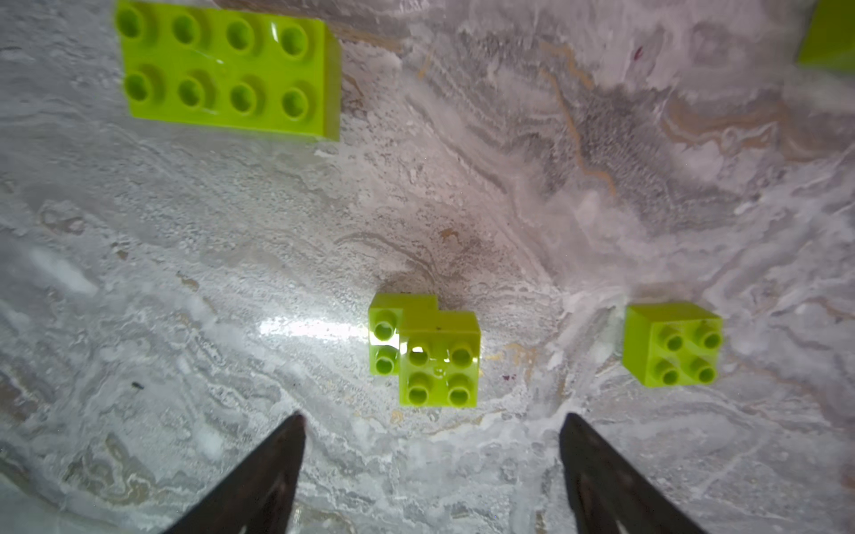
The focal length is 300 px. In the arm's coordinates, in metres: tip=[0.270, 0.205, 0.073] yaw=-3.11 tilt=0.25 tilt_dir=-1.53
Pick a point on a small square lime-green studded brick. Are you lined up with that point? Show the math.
Small square lime-green studded brick: at (672, 334)
Spot straight below the gripper: (429, 382)
Gap right in the picture ≈ 0.106 m
Gap up in the picture ≈ 0.013 m
Picture right, in the arm's axes = (cos(yaw), sin(yaw)) = (cos(-3.11), sin(-3.11)) = (-1.000, -0.032)
Picture up, in the arm's axes = (-sin(yaw), cos(yaw)) = (0.032, -1.000)
Move = gap right × picture right + gap up × picture up = 0.106 × (-1.000, -0.032) + 0.013 × (0.032, -1.000) = (-0.106, -0.016) m
New position = tip + move = (0.270, 0.205) + (-0.106, -0.016) = (0.164, 0.189) m
Distance to move = √((-0.106)² + (-0.016)²) = 0.107 m
Lined up (within 0.02 m)? 0.107 ≥ 0.02, so no
